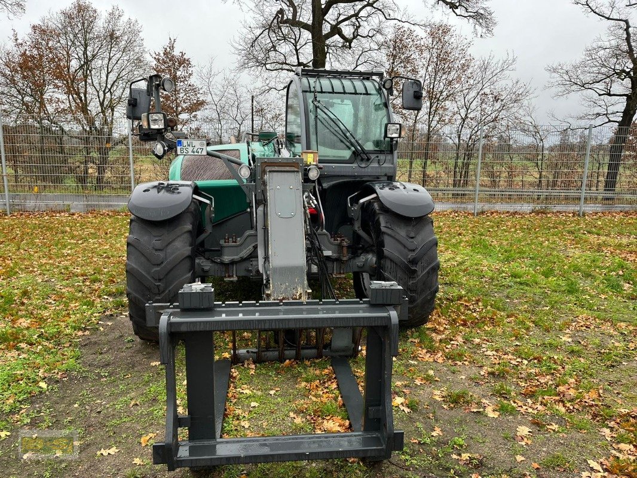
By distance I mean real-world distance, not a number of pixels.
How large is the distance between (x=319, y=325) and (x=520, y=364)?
248 cm

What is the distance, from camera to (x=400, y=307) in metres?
2.61

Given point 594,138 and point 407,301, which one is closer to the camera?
point 407,301

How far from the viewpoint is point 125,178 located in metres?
12.0

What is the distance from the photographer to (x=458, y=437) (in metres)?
3.02

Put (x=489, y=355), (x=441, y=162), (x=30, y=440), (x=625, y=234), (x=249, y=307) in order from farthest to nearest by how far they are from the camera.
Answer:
(x=441, y=162)
(x=625, y=234)
(x=489, y=355)
(x=30, y=440)
(x=249, y=307)

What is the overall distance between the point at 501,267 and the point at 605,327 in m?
2.29

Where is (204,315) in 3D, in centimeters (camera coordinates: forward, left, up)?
(238, 58, -39)

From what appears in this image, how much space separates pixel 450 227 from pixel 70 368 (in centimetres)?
855

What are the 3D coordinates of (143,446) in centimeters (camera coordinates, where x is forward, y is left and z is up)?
(288, 108, -128)

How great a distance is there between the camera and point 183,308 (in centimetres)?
238

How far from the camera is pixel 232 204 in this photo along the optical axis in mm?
5254

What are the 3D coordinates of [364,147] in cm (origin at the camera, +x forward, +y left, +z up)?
(482, -47, 95)

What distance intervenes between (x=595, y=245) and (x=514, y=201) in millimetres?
4596

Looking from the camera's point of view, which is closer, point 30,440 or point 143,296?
point 30,440

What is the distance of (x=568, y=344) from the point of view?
4488 millimetres

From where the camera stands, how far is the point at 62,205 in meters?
11.8

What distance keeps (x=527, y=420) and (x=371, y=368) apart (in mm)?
1347

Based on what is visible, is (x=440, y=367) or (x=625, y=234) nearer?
(x=440, y=367)

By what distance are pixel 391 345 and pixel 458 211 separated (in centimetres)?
1103

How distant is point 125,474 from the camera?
104 inches

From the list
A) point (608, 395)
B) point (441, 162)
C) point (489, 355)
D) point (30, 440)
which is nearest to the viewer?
point (30, 440)

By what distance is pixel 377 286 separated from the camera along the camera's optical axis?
2.53 meters
